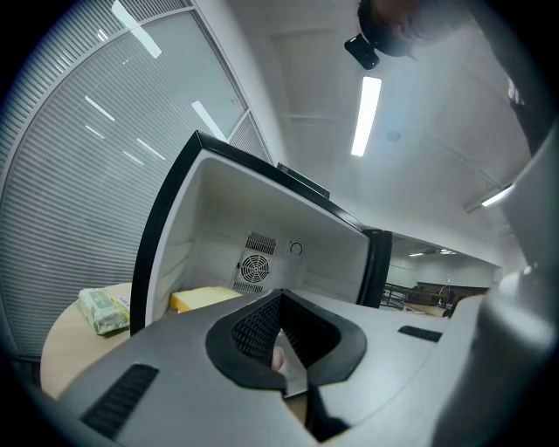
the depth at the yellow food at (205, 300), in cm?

18

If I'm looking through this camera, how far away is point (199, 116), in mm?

716

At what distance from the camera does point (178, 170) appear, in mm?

124

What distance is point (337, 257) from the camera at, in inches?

13

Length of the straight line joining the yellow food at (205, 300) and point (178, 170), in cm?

20

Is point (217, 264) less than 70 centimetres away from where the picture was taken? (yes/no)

Yes

